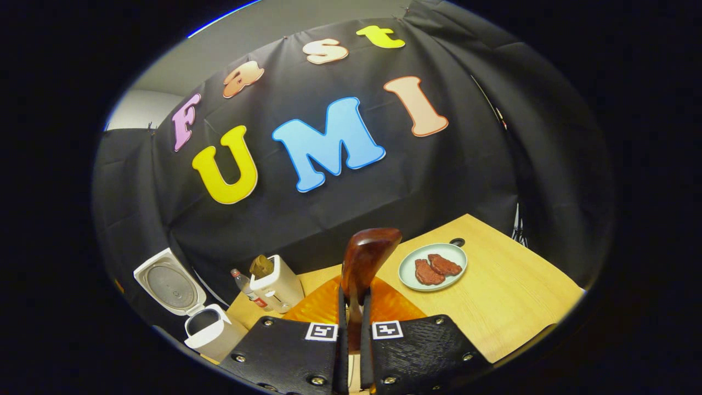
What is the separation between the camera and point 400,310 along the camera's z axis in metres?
0.08

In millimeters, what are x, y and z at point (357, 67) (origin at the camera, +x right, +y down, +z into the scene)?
(20, -603, 516)

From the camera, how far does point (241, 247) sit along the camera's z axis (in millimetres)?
655

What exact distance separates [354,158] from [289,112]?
321mm

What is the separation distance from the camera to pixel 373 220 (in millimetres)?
638

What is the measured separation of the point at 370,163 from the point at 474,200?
466 mm

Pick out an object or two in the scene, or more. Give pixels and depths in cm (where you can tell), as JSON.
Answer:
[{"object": "wooden table", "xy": [510, 296]}, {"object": "wooden spoon", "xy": [364, 258], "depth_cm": 8.4}, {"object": "rice cooker", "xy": [205, 326]}, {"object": "pale plate", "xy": [433, 266], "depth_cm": 43.2}, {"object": "white chopstick holder", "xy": [277, 285], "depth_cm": 43.9}]

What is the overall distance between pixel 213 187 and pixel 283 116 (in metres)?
0.45

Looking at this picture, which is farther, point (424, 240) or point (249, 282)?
point (424, 240)

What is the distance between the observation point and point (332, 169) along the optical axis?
0.60 meters

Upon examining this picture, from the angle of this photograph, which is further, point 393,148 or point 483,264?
point 393,148

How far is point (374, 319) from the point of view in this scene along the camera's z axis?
7.5 cm

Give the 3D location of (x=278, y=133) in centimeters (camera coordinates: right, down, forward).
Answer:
(-27.1, -27.9, 56.9)

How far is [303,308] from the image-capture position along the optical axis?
0.08 m

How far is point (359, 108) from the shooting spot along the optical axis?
21.84 inches

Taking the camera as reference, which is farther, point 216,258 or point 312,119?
point 216,258

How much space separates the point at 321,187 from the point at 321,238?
218 mm

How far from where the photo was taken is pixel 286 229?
0.64m
